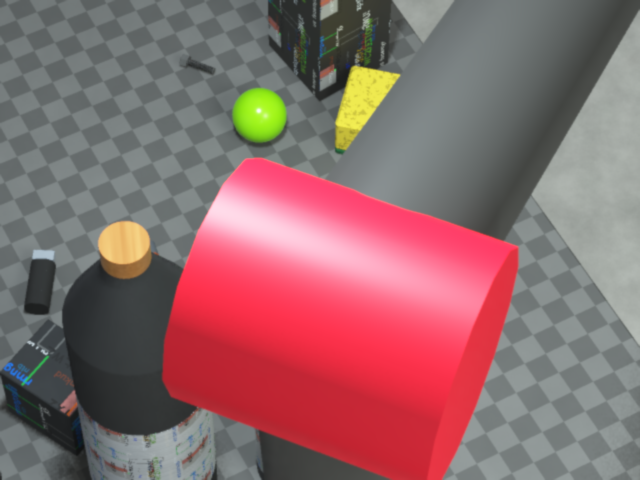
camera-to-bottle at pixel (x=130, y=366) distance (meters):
1.24
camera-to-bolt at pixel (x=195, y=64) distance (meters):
1.66
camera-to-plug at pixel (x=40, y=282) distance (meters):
1.53
